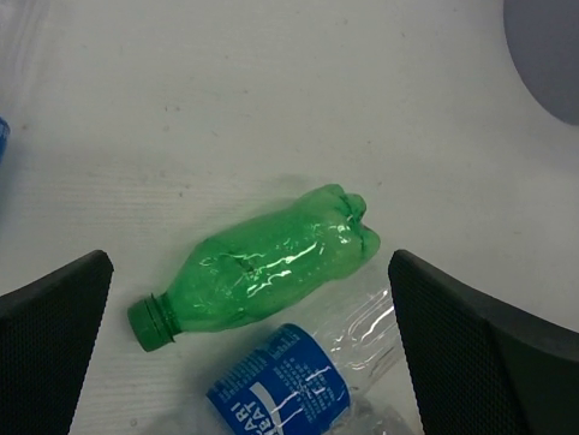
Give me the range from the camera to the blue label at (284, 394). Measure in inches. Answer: 10.3 in
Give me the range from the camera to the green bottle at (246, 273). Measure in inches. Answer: 11.1 in
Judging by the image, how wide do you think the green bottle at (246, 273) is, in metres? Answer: 0.059 m
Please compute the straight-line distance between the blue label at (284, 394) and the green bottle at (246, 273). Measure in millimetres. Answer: 72 mm
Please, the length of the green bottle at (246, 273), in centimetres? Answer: 15.3 cm
